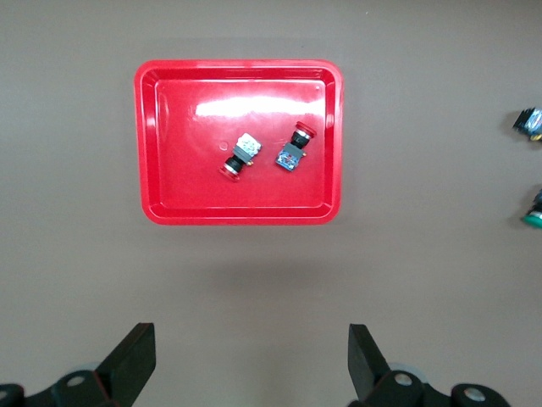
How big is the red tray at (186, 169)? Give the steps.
Real size ≈ 33.2 cm
Edges: (137, 142), (341, 142)
Size in pixels = 341 − 137 = 204 px
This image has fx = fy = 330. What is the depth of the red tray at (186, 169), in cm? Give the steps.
Distance from the camera = focal length × real size / size in pixels = 330 × 33.2 / 204 = 53.7 cm
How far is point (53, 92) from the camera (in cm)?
54.5
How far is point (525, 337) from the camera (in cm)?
62.5
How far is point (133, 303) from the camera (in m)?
0.606
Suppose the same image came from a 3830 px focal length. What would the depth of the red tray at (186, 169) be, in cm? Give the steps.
Distance from the camera = focal length × real size / size in pixels = 3830 × 33.2 / 204 = 623.3 cm
